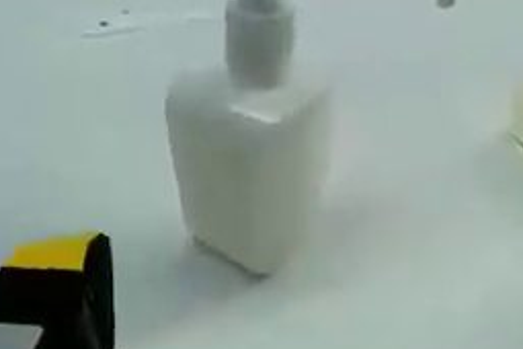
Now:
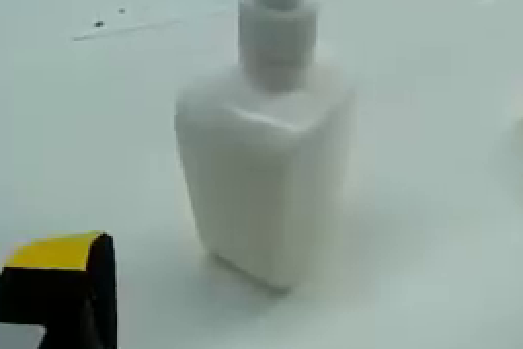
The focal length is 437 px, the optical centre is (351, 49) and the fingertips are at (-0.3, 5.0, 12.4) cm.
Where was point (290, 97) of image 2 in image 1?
[269, 93]
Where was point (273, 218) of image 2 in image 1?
[252, 204]
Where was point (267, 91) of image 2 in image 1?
[249, 86]
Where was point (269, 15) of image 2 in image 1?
[251, 17]
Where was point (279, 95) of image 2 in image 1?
[259, 91]
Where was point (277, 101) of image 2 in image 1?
[258, 96]
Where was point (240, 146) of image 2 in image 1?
[223, 137]
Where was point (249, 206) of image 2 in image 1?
[230, 191]
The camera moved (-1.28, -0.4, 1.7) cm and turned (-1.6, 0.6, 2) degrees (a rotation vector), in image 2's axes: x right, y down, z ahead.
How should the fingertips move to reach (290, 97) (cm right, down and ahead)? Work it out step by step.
Match in image 1: (269, 93)
Lens distortion: small
Corrected for the turn = (269, 93) rotated by (1.6, -0.6, -2) degrees = (266, 84)
Shift in x = 266 − 290 = -24 px
Pixels from centre = 266 − 351 = -85 px
Depth = (focal length × move right − pixels from centre × move ahead) ÷ shift = (437 × (-1.28) − (-85) × 1.7) ÷ (-24) = (-559.36 − (-144.5)) ÷ (-24) = -414.86 ÷ (-24) = 17.3 cm
Right of the camera = (x − centre x) × depth ÷ focal length = (290 − 351) × 17.3 ÷ 437 = -2.4 cm
Down from the camera = (y − centre y) × depth ÷ focal length = (97 − 49) × 17.3 ÷ 437 = 1.9 cm
From the fingertips = (right, down, depth) − fingertips = (-2.4, 1.9, 17.3) − (-0.3, 5.0, 12.4) = (-2.1, -3.1, 4.9) cm
Would the fingertips close on that exact spot? no
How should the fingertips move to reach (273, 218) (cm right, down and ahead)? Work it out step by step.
Match in image 1: (252, 204)
Lens distortion: large, but it mostly cancels out here
Corrected for the turn = (252, 204) rotated by (1.6, -0.6, -2) degrees = (253, 194)
Shift in y = 194 − 218 = -24 px
Pixels from centre = 194 − 49 = 145 px
Depth = (focal length × move down − pixels from centre × move ahead) ÷ shift = (437 × (-0.4) − 145 × 1.7) ÷ (-24) = (-174.8 − 246.5) ÷ (-24) = -421.3 ÷ (-24) = 17.6 cm
Right of the camera ≈ -3.3 cm
Down from the camera ≈ 7.2 cm
From the fingertips = (right, down, depth) − fingertips = (-3.3, 7.2, 17.6) − (-0.3, 5.0, 12.4) = (-3.0, 2.2, 5.2) cm
Would the fingertips close on that exact spot? no
